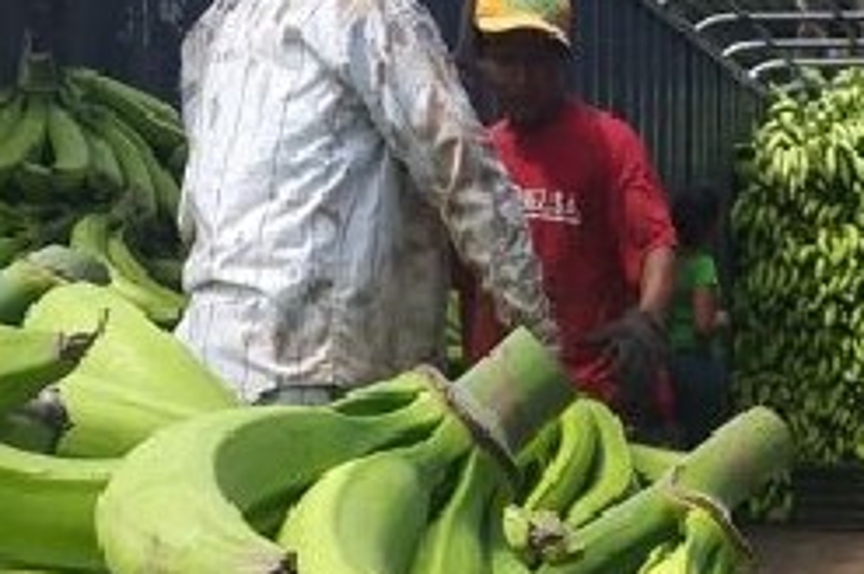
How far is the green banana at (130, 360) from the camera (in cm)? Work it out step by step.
Edges: (56, 448), (216, 377)
True size: about 17.8 cm
Size in the image = sqrt((216 - 56)^2 + (448 - 377)^2) = 175 px
Focal length: about 2540 px
Distance = focal length * true size / size in the image = 2540 * 17.8 / 175 = 258.4 cm
